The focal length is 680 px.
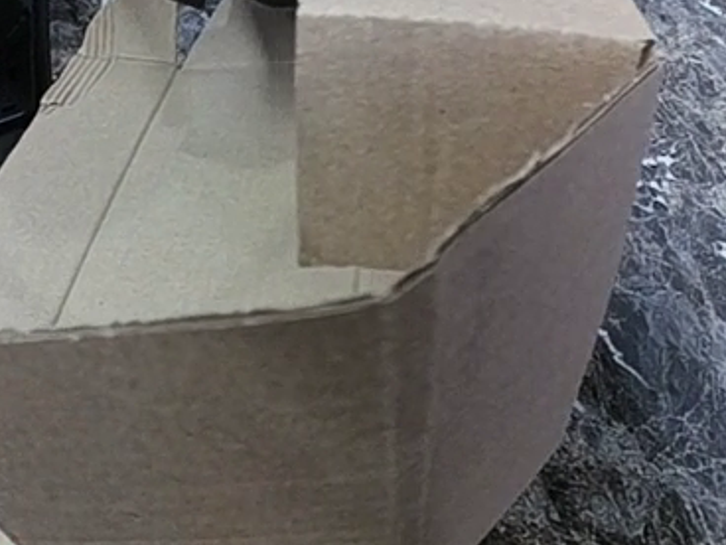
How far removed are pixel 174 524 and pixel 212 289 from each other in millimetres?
107

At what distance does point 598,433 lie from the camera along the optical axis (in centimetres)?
28.3

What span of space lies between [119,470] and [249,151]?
167 mm

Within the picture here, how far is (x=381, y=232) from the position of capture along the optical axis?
0.321 feet

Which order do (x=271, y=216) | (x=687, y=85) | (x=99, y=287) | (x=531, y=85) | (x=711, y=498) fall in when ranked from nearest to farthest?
(x=531, y=85), (x=99, y=287), (x=271, y=216), (x=711, y=498), (x=687, y=85)

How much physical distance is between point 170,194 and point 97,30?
0.111 meters

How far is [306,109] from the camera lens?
0.090 metres

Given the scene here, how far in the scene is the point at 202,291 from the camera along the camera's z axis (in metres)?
0.192

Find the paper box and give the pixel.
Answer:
[332, 389]

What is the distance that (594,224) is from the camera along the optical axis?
9.6 centimetres

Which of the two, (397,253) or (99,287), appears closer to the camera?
(397,253)

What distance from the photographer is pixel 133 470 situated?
3.32 inches

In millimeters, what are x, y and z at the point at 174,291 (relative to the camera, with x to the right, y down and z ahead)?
(-55, 6, 193)

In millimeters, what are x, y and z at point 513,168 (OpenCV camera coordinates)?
(21, -14, 91)

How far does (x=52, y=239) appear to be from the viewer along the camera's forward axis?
20.4cm

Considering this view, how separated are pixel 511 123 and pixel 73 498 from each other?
0.082 m

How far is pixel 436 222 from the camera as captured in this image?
0.096 m

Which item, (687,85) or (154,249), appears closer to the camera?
(154,249)
